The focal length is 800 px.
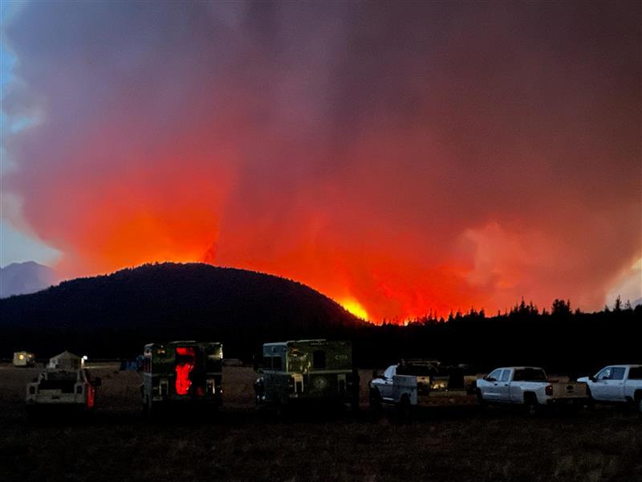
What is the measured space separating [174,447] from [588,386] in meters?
16.8

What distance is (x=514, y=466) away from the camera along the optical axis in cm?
1627

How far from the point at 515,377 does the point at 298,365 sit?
814cm

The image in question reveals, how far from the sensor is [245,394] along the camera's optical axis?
45.6 m

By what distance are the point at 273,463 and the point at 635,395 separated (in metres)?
16.5

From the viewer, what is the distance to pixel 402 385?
27391 mm

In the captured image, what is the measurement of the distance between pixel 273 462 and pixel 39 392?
1137 centimetres

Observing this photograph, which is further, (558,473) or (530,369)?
(530,369)

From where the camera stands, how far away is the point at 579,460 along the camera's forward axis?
55.3 ft

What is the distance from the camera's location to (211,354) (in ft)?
89.7

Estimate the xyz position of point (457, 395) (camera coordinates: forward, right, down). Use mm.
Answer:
(26266, 4493, 5073)

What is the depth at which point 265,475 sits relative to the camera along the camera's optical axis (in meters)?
15.4

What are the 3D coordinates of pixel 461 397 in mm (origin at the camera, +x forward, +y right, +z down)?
(26281, 4628, 5129)

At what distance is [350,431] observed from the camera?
23141 millimetres

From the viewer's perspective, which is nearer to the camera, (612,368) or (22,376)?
(612,368)

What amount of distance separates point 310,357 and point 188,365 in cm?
417

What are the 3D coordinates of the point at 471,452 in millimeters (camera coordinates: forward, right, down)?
(18344, 3451, 4850)

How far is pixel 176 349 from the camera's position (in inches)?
1061

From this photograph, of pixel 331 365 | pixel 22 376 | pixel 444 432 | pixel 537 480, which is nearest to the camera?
pixel 537 480

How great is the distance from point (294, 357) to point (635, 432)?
35.2 feet

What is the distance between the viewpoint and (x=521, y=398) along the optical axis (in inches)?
1108

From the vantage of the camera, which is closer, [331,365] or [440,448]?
[440,448]

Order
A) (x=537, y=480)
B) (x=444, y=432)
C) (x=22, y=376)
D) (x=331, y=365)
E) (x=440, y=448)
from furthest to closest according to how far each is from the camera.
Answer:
(x=22, y=376) → (x=331, y=365) → (x=444, y=432) → (x=440, y=448) → (x=537, y=480)
